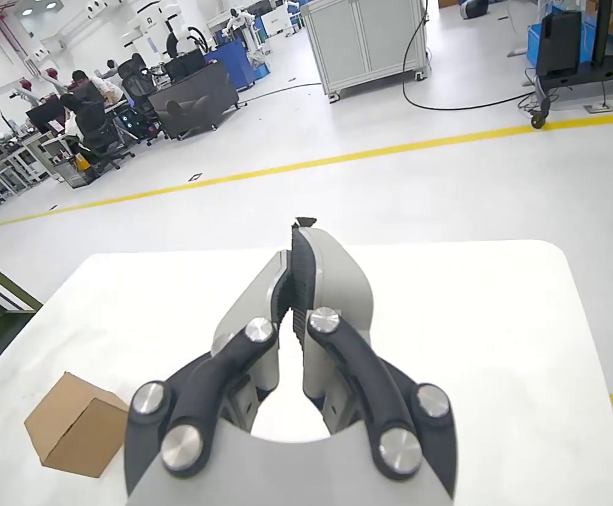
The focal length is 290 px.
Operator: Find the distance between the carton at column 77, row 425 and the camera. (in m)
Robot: 0.3m.
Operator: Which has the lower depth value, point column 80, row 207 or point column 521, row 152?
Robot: Point column 521, row 152.
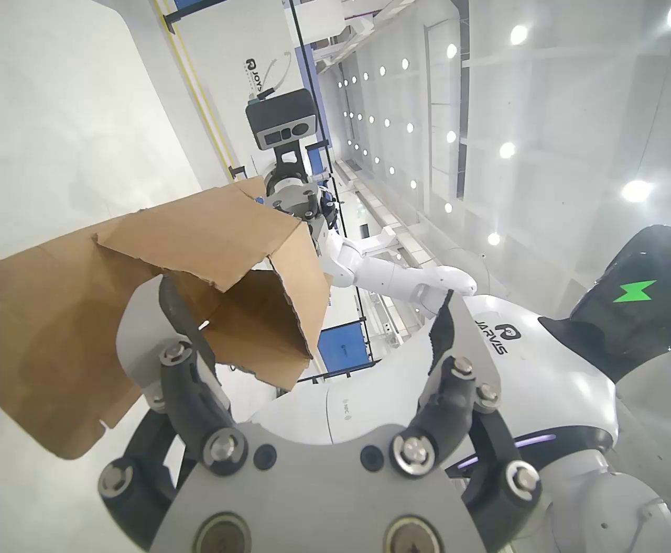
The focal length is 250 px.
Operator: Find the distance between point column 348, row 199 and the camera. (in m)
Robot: 7.0m.
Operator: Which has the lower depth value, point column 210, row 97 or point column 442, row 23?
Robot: Point column 210, row 97.
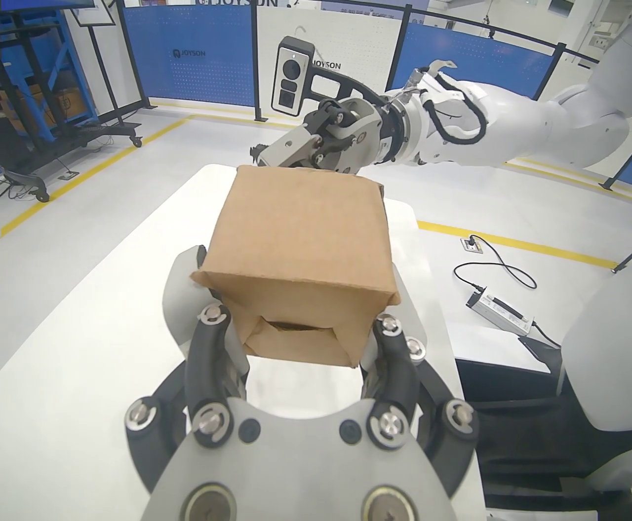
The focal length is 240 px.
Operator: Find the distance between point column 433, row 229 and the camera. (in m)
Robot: 1.6m.
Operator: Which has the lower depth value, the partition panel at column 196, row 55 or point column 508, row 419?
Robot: Point column 508, row 419.
